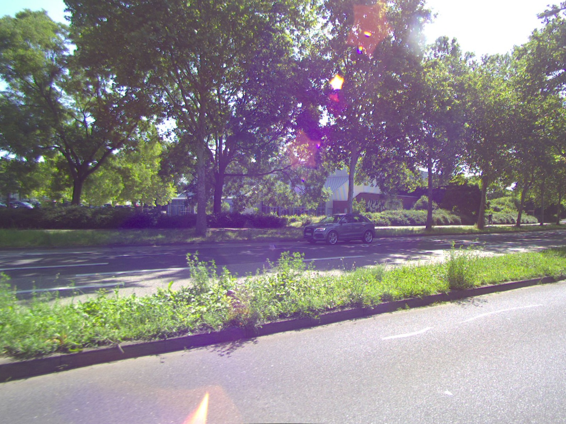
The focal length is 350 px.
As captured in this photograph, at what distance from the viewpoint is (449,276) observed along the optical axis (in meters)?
7.18

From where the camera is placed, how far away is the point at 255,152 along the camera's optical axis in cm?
2770

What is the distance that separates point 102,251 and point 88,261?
2.85m

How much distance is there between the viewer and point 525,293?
6.85m

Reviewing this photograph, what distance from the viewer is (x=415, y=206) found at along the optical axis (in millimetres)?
51731

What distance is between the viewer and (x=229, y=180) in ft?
121

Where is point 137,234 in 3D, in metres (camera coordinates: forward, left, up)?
(18.19, 7.58, -1.10)

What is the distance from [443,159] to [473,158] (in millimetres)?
2687

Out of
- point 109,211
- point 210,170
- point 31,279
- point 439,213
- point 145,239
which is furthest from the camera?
point 439,213

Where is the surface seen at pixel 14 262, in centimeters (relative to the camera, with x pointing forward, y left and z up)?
(944, 724, -130)

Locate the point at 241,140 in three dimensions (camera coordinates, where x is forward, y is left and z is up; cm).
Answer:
(2531, 298, 502)

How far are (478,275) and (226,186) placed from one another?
28743mm

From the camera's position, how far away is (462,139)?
27.6 m

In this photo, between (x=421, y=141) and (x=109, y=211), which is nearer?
(x=109, y=211)

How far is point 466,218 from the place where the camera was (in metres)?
49.7

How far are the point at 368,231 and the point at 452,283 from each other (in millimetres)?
12343

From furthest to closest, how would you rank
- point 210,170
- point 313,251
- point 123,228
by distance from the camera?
point 210,170 > point 123,228 > point 313,251

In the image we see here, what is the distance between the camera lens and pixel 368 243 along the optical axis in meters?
16.6

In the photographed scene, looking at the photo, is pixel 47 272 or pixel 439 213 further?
pixel 439 213

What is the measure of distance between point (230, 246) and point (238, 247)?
991 mm

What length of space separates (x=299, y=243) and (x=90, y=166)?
2154 cm

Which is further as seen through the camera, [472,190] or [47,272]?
[472,190]

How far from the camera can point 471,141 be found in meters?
29.4
